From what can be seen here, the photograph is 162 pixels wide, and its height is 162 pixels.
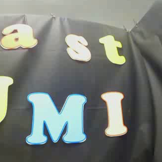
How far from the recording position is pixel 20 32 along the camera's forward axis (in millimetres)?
942

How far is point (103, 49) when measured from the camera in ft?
3.797

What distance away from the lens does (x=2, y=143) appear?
0.638m

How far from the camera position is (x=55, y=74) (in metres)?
0.906

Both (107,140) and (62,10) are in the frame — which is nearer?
(107,140)

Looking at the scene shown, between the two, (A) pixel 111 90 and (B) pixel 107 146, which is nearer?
(B) pixel 107 146

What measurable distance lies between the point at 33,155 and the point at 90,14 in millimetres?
2126

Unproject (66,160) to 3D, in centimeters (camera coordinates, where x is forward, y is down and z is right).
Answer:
(76.0, 45.8, -4.2)

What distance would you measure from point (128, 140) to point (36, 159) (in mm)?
619

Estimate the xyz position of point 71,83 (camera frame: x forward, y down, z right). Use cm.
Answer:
(92.8, 1.7, -5.4)

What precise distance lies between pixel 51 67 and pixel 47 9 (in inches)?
58.79

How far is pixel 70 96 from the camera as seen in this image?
892mm

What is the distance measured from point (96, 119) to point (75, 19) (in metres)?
0.820

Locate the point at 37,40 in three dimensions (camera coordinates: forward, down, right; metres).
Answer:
(0.953, -0.283, -0.242)

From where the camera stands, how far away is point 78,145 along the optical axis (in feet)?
2.678

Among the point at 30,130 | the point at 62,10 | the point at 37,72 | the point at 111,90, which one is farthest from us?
the point at 62,10

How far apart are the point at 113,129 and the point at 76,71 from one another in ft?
1.471

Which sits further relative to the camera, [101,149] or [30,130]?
[101,149]

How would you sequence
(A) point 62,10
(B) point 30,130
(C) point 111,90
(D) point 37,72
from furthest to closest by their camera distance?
1. (A) point 62,10
2. (C) point 111,90
3. (D) point 37,72
4. (B) point 30,130

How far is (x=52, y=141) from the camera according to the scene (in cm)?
75.7

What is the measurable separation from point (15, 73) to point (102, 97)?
52.9 centimetres

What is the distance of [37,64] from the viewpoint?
885mm

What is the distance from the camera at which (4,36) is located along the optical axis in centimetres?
88.2
